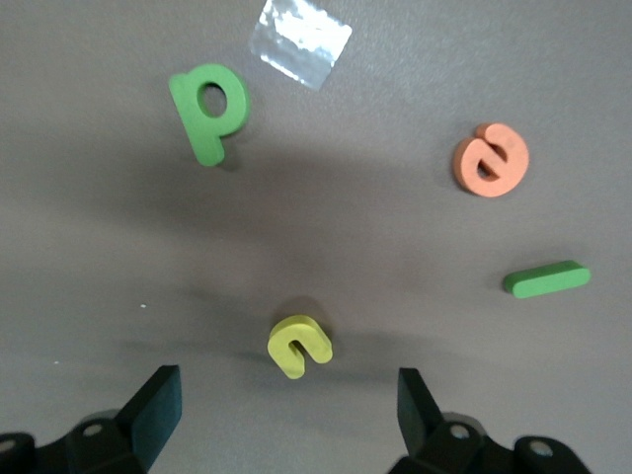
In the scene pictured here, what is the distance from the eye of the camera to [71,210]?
0.15 metres

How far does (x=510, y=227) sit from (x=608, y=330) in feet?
0.24

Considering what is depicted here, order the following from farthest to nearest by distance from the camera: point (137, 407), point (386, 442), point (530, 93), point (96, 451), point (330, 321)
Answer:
point (386, 442) > point (330, 321) > point (530, 93) > point (137, 407) > point (96, 451)

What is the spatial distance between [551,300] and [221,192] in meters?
0.15

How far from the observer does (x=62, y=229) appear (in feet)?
0.50

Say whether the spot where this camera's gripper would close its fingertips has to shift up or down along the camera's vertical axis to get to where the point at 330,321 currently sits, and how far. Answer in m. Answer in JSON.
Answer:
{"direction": "up", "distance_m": 0.023}

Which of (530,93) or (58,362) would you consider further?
(58,362)

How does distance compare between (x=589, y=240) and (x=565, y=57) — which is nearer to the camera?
(x=565, y=57)

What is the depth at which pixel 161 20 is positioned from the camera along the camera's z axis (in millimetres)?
131

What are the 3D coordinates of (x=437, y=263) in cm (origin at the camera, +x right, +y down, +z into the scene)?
(5.0, 1.0, 16.1)

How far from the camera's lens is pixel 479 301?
16.6 cm

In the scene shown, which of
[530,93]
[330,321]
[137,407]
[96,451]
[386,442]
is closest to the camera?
[96,451]

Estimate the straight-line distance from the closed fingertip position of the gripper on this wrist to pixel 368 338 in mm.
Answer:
37

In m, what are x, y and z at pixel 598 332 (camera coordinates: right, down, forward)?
(0.128, 0.043, 0.172)

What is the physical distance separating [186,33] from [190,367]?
0.450ft

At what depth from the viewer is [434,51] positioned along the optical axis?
0.14 meters

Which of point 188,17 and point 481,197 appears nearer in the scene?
point 188,17

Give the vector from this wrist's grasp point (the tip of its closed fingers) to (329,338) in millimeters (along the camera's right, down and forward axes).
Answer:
(16, -15, 6)

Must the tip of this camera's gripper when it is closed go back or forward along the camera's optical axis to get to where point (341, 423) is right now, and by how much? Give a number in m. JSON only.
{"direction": "forward", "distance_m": 0.020}

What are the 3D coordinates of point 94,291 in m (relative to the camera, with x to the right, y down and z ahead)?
(-0.095, 0.023, 0.161)

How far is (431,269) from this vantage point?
0.529 feet

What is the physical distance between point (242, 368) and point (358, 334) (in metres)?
0.06

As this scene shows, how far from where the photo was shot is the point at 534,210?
0.15 m

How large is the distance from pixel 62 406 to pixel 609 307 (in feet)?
0.83

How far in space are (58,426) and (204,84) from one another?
17.3 cm

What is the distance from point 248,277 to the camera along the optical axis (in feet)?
0.53

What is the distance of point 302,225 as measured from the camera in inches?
6.08
